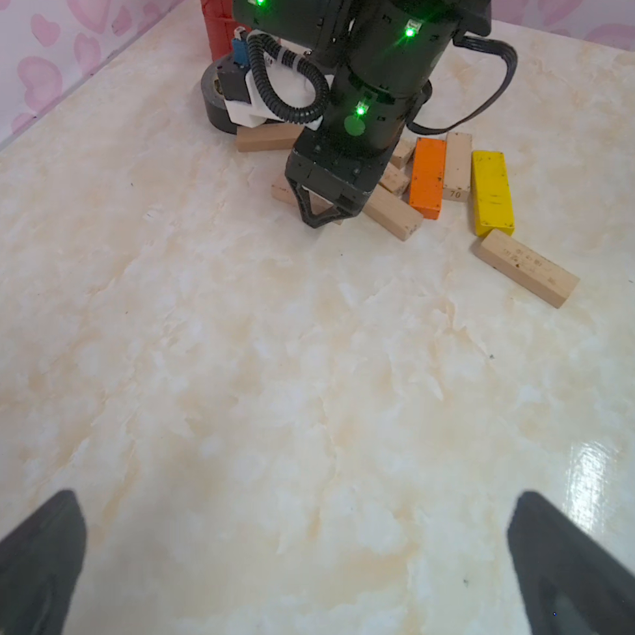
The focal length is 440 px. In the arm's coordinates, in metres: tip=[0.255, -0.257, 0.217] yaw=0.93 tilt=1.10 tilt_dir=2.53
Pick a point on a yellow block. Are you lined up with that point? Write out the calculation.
Yellow block: pixel (493, 202)
Going straight down, the gripper lands at: (316, 571)
Gap right in the picture ~ 0.166 m
Gap up in the picture ~ 0.259 m
Picture right, in the arm's axes = (cos(yaw), sin(yaw)) = (cos(0.93), sin(0.93)) = (0.598, 0.802)
Picture up, in the arm's axes = (-sin(yaw), cos(yaw)) = (-0.802, 0.598)
Move = gap right * picture right + gap up * picture up = 0.166 * (0.598, 0.802) + 0.259 * (-0.802, 0.598) = (-0.108, 0.288) m
New position = tip + move = (0.255, -0.257) + (-0.108, 0.288) = (0.147, 0.031) m
Distance to move = sqrt((-0.108)**2 + 0.288**2) = 0.308 m
Lined up (within 0.02 m)? 0.308 >= 0.02, so no
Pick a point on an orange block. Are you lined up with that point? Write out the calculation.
Orange block: pixel (427, 178)
Going straight down, the gripper lands at: (316, 571)
Gap right in the picture ~ 0.112 m
Gap up in the picture ~ 0.289 m
Picture right, in the arm's axes = (cos(yaw), sin(yaw)) = (cos(0.93), sin(0.93)) = (0.598, 0.802)
Picture up, in the arm's axes = (-sin(yaw), cos(yaw)) = (-0.802, 0.598)
Move = gap right * picture right + gap up * picture up = 0.112 * (0.598, 0.802) + 0.289 * (-0.802, 0.598) = (-0.165, 0.263) m
New position = tip + move = (0.255, -0.257) + (-0.165, 0.263) = (0.090, 0.006) m
Distance to move = sqrt((-0.165)**2 + 0.263**2) = 0.310 m
Lined up (within 0.02 m)? 0.310 >= 0.02, so no
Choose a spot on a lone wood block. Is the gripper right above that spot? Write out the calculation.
Lone wood block: pixel (528, 270)
Going straight down, the gripper lands at: (316, 571)
Gap right in the picture ~ 0.178 m
Gap up in the picture ~ 0.190 m
Picture right, in the arm's axes = (cos(yaw), sin(yaw)) = (cos(0.93), sin(0.93)) = (0.598, 0.802)
Picture up, in the arm's axes = (-sin(yaw), cos(yaw)) = (-0.802, 0.598)
Move = gap right * picture right + gap up * picture up = 0.178 * (0.598, 0.802) + 0.190 * (-0.802, 0.598) = (-0.046, 0.256) m
New position = tip + move = (0.255, -0.257) + (-0.046, 0.256) = (0.209, -0.001) m
Distance to move = sqrt((-0.046)**2 + 0.256**2) = 0.260 m
Lined up (within 0.02 m)? 0.260 >= 0.02, so no
